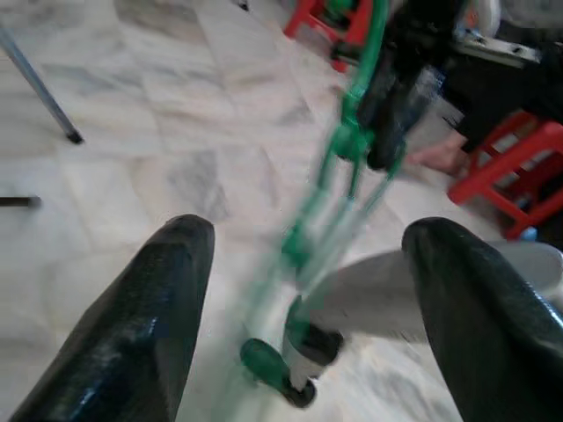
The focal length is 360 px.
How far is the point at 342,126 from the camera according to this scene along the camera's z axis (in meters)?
0.159

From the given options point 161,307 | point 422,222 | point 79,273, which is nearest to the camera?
point 161,307

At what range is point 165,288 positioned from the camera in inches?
2.53

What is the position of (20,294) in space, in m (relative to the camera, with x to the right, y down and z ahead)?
(-0.561, 0.176, 0.748)

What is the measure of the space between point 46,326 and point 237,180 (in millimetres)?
590

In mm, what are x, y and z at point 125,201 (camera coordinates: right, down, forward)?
(-407, -25, 901)

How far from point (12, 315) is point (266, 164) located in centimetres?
74.8

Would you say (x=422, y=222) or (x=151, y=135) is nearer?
(x=422, y=222)

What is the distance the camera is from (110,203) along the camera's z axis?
2.901ft

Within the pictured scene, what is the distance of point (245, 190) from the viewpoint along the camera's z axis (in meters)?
1.064

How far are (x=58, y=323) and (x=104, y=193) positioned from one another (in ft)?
1.043

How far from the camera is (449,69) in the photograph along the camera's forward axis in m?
0.210

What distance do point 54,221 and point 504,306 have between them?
3.127 ft

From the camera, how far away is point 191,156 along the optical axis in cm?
105.2

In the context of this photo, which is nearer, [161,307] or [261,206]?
[161,307]

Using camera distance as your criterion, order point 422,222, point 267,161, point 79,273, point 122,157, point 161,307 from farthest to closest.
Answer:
point 267,161 > point 122,157 > point 79,273 > point 422,222 > point 161,307

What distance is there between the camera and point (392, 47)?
217 mm

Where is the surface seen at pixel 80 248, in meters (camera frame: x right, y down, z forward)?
(-0.473, 0.085, 0.815)

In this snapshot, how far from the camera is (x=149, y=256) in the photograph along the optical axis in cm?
7.1

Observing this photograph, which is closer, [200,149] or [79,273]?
[79,273]

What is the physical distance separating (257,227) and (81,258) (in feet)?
1.444

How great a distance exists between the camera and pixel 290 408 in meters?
0.784

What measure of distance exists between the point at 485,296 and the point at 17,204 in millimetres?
942
